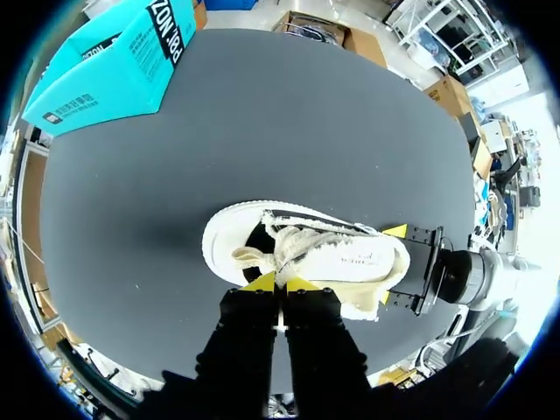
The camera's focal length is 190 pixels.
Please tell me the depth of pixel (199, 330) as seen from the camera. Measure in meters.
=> 0.19 m
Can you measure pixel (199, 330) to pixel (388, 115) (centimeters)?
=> 46 cm
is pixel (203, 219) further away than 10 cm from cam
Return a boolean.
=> true
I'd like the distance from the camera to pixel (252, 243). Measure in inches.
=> 8 in
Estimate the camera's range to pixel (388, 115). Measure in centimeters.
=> 27 cm
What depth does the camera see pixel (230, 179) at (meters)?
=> 0.21 m
